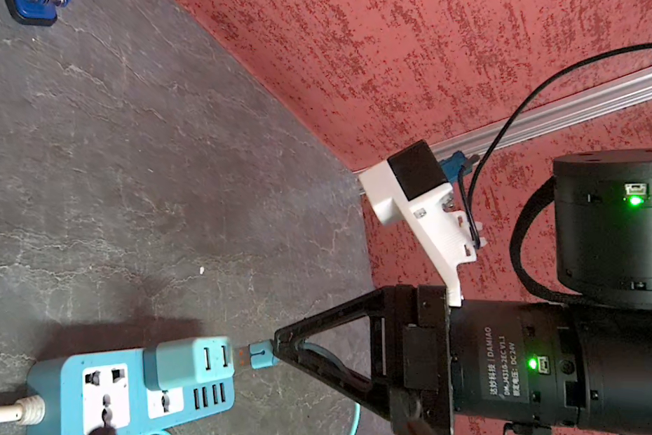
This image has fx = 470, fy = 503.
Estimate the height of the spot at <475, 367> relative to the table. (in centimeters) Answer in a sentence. It's 22.7cm up.
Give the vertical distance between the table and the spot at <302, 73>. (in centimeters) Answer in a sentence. Its height is 4.4cm.
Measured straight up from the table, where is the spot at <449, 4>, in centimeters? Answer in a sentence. Its height is 25.1cm.
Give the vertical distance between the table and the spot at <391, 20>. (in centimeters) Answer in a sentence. It's 18.4cm up.
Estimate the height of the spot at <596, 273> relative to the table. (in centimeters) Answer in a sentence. Its height is 28.8cm.
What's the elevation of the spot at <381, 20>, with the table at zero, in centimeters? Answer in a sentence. It's 17.3cm up.
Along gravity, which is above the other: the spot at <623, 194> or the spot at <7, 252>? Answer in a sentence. The spot at <623, 194> is higher.
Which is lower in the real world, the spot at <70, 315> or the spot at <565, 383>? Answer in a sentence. It's the spot at <70, 315>.
